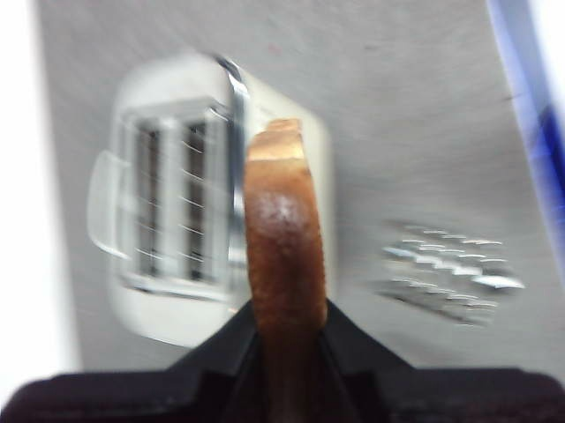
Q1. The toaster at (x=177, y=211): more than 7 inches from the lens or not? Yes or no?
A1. Yes.

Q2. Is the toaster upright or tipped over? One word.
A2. Upright

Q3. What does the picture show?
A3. A dark gripper holds a long brown item above a grey surface with a white two-slot toaster and a blurry, shiny metal object.

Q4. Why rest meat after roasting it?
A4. Resting helps the meat keep its juices when it is cut.

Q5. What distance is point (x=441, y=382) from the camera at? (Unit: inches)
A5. 2.2

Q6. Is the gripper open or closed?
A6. The gripper is closed around a brown item.

